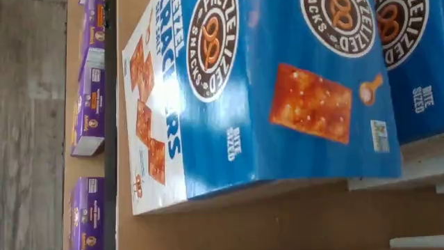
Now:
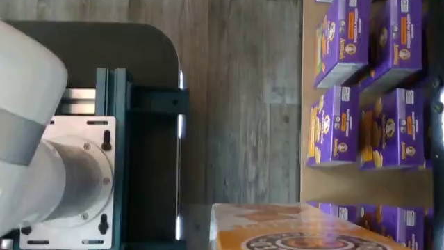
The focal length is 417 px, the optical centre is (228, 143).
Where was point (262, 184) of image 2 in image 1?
[25, 180]
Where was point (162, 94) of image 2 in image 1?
out of view
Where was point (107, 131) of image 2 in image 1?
out of view
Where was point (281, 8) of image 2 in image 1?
[48, 9]
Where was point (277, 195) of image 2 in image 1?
[42, 191]
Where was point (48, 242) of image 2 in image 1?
out of view
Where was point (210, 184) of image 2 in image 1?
out of view
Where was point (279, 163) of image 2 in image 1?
[45, 158]
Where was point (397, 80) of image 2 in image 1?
hidden
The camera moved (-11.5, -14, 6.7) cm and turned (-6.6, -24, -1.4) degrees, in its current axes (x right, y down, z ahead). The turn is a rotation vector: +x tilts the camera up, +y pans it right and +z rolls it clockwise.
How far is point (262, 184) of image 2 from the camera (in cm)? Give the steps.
In image 1: (25, 180)
Lens distortion: small
Without the rotation = (25, 180) rotated by (6.6, 24, 1.4) degrees = (214, 127)
Shift in y = 127 - 184 = -57 px
Pixels from centre = 127 - 143 = -16 px
Depth = (focal length × move down - pixels from centre × move ahead) / shift = (417 × (-14) - (-16) × 6.7) / (-57) = (-5838 - (-107.2)) / (-57) = -5730.8 / (-57) = 100.5 cm
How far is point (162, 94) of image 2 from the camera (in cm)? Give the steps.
In image 1: out of view, so can't triangulate
Depth ≈ 66.6 cm
